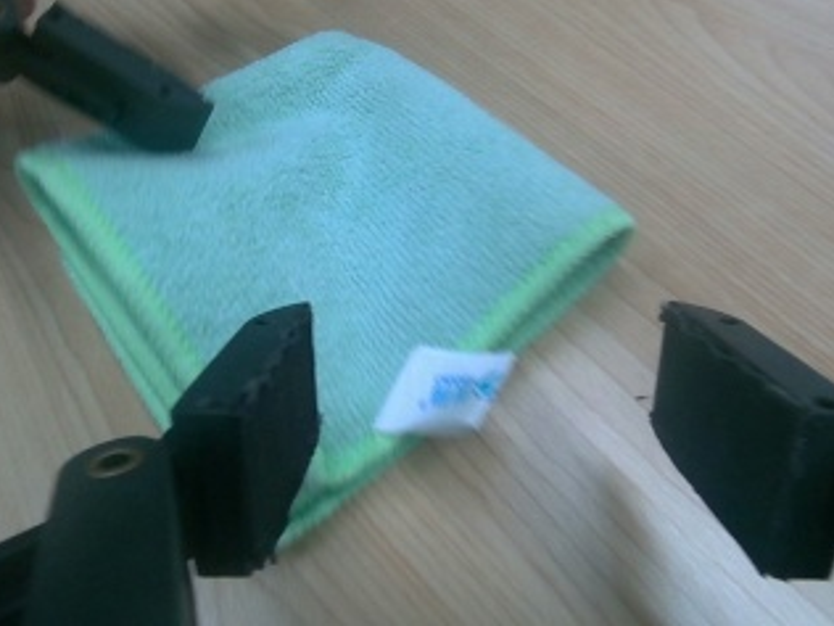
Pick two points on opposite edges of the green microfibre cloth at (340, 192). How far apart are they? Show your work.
True size ≈ 12.2 cm
Opposite edges: (131, 375), (455, 92)
Apparent size = √((455 - 131)² + (375 - 92)²) = 430 px
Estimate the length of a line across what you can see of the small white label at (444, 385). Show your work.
True size ≈ 2.0 cm
Opposite edges: (441, 435), (447, 353)
Apparent size = √((447 - 441)² + (435 - 353)²) = 82 px
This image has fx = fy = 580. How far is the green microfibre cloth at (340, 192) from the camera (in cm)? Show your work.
Depth = focal length × true size / apparent size = 580 × 12.2 / 430 = 16.5 cm
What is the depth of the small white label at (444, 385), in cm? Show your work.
Depth = focal length × true size / apparent size = 580 × 2.0 / 82 = 14.1 cm
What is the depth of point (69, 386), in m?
0.169
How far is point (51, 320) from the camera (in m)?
0.183
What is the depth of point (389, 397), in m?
0.138
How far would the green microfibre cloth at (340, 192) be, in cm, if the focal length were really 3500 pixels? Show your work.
Depth = focal length × true size / apparent size = 3500 × 12.2 / 430 = 99.3 cm
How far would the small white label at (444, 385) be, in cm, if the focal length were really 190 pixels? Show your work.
Depth = focal length × true size / apparent size = 190 × 2.0 / 82 = 4.6 cm
